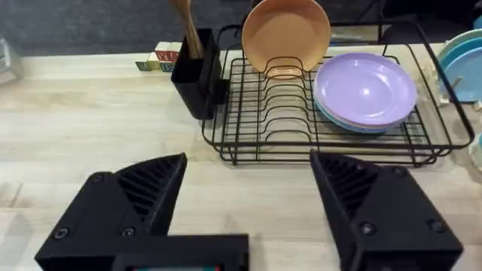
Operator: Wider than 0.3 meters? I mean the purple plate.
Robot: No.
